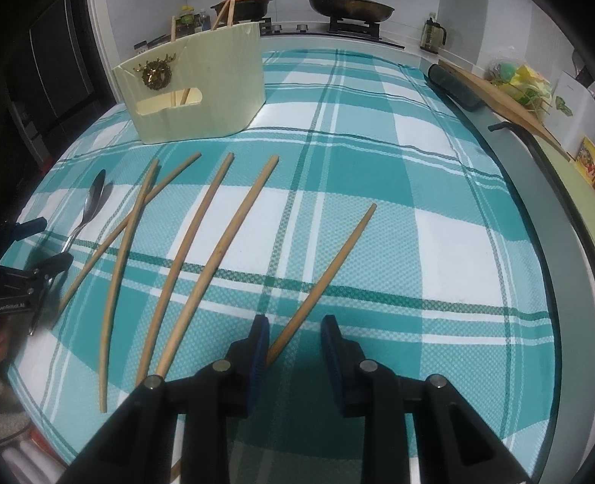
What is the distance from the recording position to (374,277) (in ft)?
0.445

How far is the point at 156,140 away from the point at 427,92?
1.635 ft

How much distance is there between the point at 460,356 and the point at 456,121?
368 millimetres

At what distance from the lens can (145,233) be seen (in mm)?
159

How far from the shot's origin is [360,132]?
22.8 cm

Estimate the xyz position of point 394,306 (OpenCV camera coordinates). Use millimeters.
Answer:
(58, 37, 125)

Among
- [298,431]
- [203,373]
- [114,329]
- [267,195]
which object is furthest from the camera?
[267,195]

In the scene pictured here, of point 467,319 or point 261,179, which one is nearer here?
point 467,319

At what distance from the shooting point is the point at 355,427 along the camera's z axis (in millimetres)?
88

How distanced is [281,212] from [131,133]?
0.320 metres

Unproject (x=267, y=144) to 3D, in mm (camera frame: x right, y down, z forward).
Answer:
(-30, -97, 216)

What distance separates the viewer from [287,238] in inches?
6.01

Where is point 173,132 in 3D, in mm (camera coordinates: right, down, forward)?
(-143, -131, 223)

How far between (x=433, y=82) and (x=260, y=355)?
0.601 meters

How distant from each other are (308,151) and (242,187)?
0.240ft

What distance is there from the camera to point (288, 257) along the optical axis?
0.144 metres

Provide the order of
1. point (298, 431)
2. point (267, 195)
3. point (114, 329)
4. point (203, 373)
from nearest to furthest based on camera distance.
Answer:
point (203, 373)
point (298, 431)
point (114, 329)
point (267, 195)

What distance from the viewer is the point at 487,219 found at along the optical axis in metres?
0.162

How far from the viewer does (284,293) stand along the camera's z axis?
0.131 m

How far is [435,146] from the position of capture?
0.728 feet

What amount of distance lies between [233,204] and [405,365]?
16.0 centimetres

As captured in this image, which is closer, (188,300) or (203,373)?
(203,373)

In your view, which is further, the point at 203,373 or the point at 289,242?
the point at 289,242
